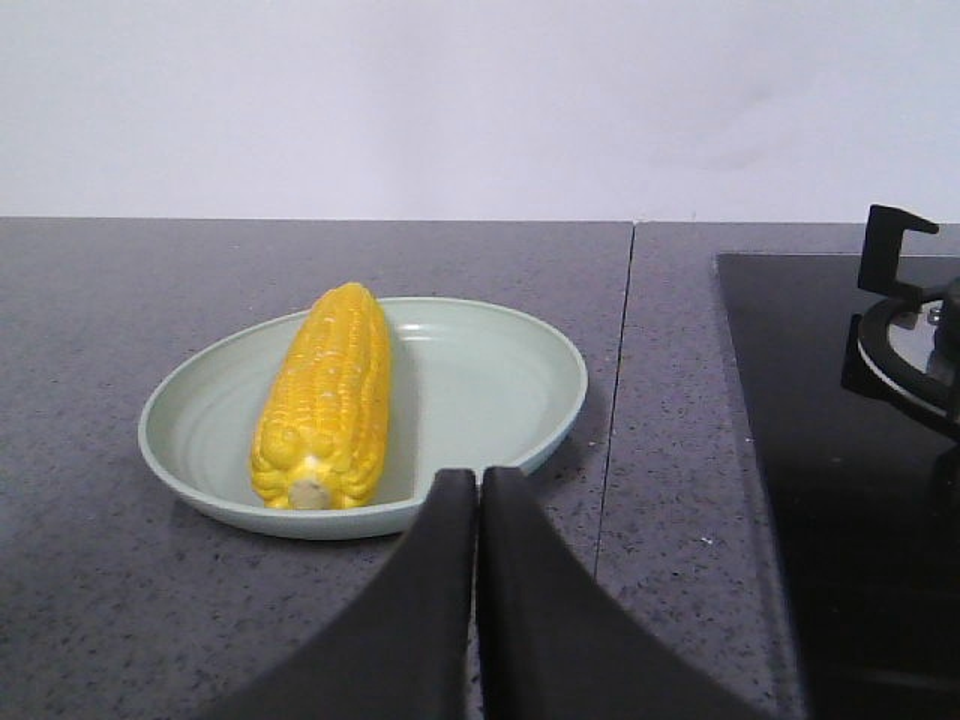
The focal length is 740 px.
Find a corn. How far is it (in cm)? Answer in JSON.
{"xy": [318, 450], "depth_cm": 26.0}
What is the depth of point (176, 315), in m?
0.482
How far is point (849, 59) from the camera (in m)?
0.553
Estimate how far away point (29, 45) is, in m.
0.698
